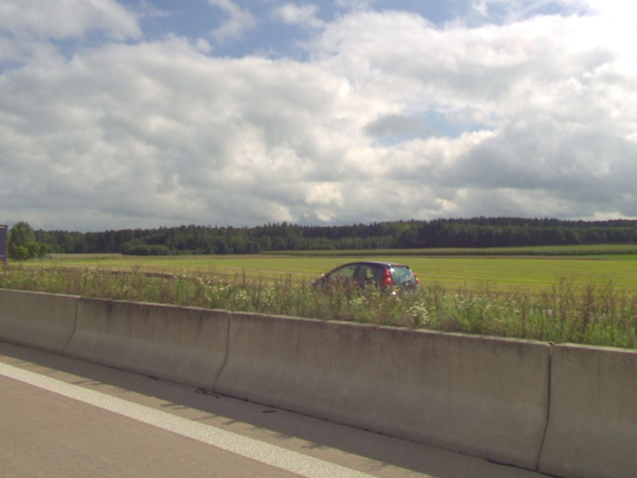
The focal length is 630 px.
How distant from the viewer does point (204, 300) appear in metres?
7.66

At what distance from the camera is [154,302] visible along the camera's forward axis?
839 centimetres

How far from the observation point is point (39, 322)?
31.9ft

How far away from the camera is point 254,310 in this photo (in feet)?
23.0

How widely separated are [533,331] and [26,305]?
27.4ft

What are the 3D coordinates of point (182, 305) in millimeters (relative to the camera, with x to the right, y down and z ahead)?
(-1674, 802, 7762)

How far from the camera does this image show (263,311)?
6883 mm

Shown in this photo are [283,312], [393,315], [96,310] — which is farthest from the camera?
[96,310]

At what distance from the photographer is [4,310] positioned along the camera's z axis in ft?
35.2

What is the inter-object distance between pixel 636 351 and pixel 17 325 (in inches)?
372

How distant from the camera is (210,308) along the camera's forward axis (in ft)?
23.3

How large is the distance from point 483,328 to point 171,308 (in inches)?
152

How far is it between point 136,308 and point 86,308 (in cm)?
124

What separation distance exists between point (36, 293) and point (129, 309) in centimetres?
316

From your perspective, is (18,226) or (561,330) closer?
(561,330)

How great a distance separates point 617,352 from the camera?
391 cm

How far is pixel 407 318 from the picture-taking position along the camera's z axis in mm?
5406

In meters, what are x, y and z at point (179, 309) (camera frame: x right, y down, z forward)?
(-1.61, 0.79, 7.28)

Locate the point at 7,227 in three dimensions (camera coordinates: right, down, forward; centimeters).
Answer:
(-2205, -79, 4459)

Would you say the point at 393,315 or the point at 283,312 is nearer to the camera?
the point at 393,315

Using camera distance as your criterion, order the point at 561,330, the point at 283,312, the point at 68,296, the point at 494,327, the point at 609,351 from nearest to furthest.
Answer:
the point at 609,351 → the point at 561,330 → the point at 494,327 → the point at 283,312 → the point at 68,296

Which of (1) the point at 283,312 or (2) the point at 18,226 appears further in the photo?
(2) the point at 18,226

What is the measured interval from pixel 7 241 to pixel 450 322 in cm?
4618
